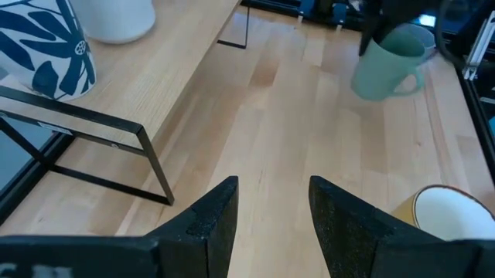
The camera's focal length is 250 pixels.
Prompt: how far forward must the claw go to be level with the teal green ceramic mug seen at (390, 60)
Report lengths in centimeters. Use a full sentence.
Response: The teal green ceramic mug seen at (390, 60) lies ahead of the gripper tips, along the gripper axis, by 29.5 centimeters.

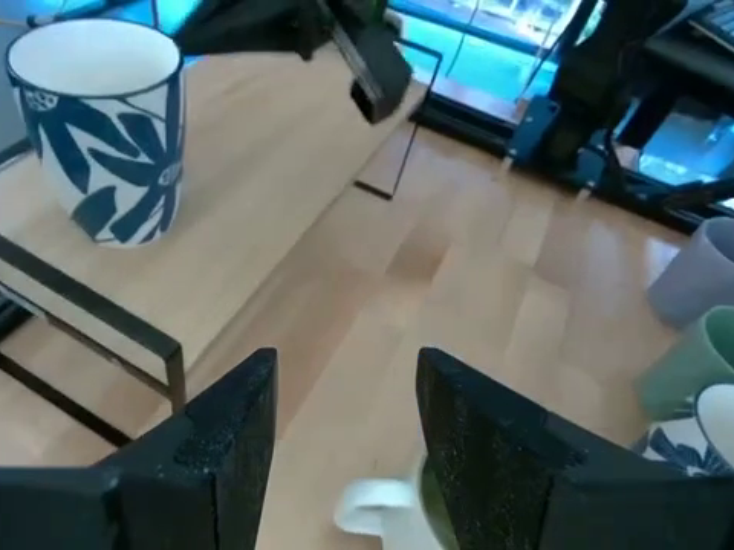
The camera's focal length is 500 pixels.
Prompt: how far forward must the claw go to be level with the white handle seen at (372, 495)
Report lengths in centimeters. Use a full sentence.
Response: The white handle seen at (372, 495) lies ahead of the gripper tips, along the gripper axis, by 14.0 centimeters.

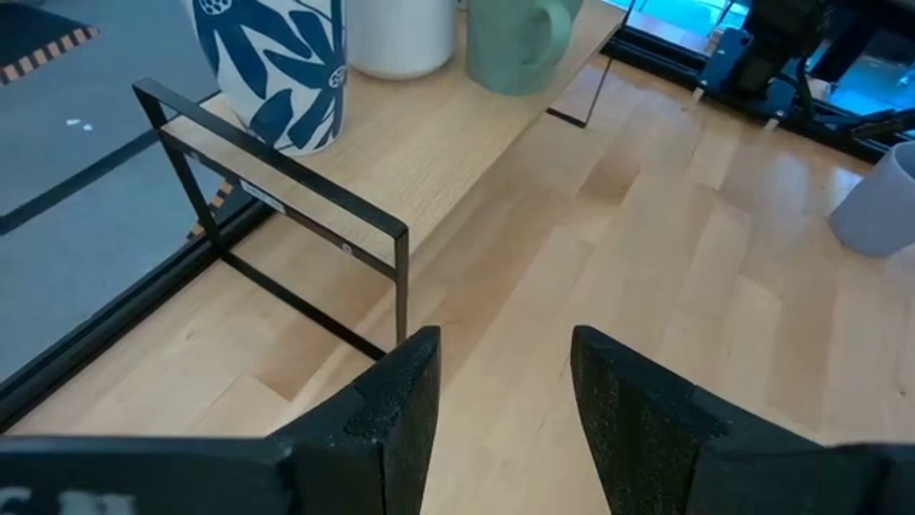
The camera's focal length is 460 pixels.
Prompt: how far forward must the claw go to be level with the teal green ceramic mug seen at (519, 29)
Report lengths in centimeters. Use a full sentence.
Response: The teal green ceramic mug seen at (519, 29) lies ahead of the gripper tips, along the gripper axis, by 24.9 centimeters.

